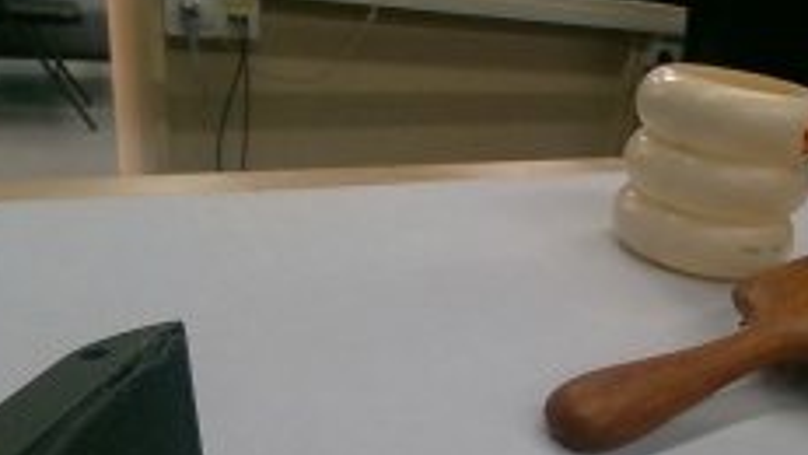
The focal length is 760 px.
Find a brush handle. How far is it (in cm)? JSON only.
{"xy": [620, 400], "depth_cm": 25.4}
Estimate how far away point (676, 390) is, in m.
0.263
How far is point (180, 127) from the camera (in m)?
1.501
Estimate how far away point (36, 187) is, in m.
0.459
